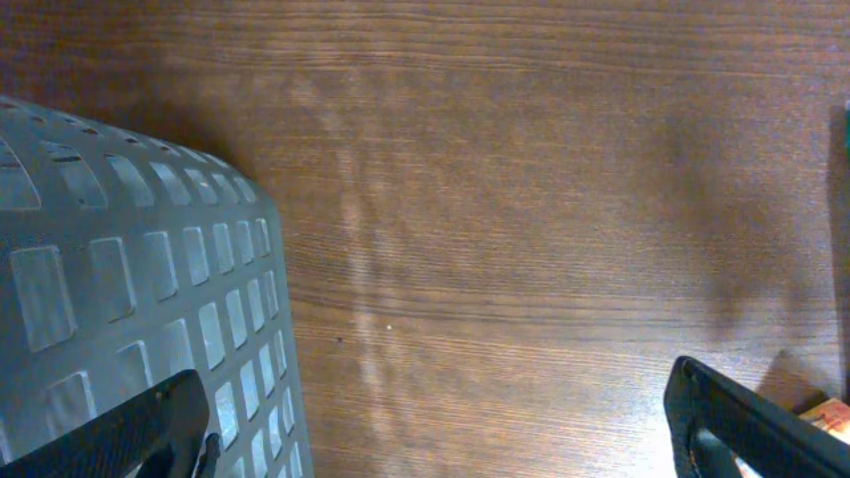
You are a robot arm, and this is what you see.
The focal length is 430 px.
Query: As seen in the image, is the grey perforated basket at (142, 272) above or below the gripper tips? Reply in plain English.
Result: In the image, the grey perforated basket at (142, 272) is above the gripper tips.
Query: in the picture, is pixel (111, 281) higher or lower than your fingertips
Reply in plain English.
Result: Pixel (111, 281) is higher in the picture.
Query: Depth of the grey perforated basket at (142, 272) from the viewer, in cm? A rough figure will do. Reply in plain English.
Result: Its depth is about 15 cm.
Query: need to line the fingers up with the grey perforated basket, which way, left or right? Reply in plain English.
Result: For the grey perforated basket, it's left.
